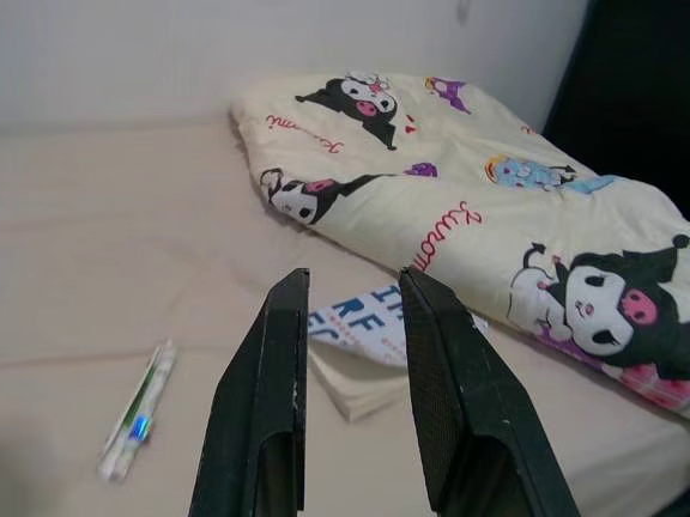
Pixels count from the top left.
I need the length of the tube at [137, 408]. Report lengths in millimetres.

146 millimetres

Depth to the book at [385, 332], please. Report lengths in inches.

22.6 inches

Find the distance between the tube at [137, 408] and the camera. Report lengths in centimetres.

48.0 centimetres

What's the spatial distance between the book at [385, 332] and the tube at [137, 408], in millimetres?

281 millimetres

